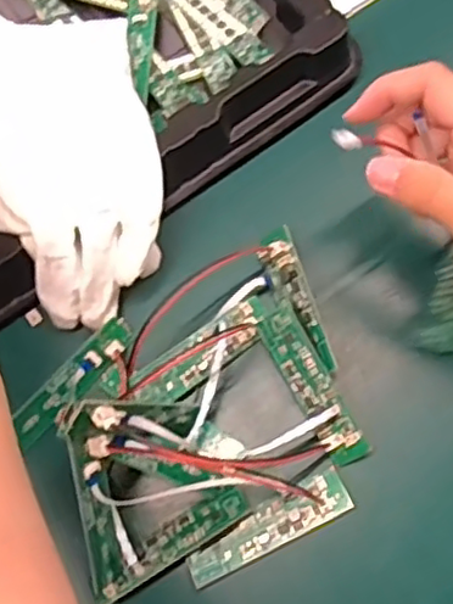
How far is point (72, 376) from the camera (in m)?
0.378
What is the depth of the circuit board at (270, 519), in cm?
35.6
